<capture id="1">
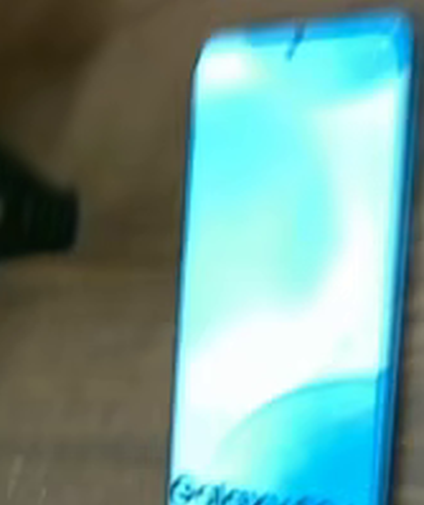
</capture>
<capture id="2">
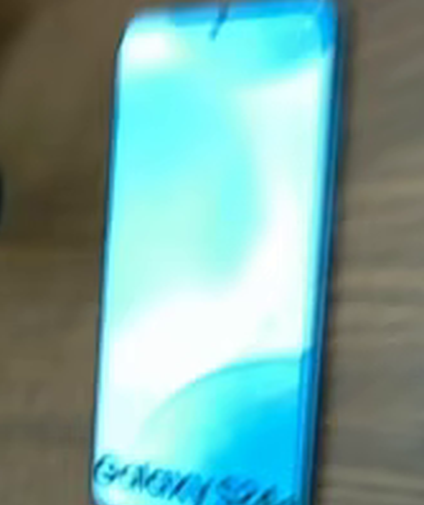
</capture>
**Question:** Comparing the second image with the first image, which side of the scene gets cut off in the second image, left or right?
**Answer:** left

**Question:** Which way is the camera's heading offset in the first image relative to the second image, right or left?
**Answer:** left

